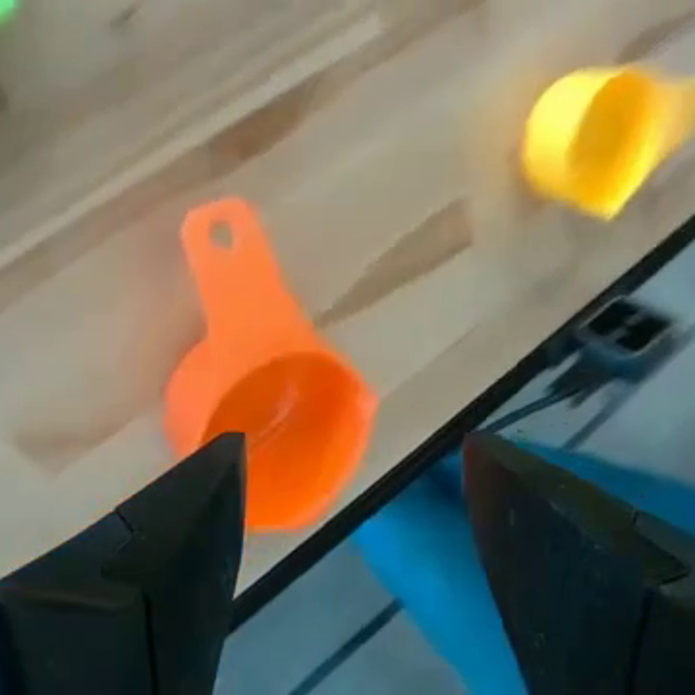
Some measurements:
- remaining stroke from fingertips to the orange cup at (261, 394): 17.7 cm
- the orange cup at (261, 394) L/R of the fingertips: Left
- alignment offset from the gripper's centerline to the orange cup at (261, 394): Left 3.2 cm, down 6.5 cm
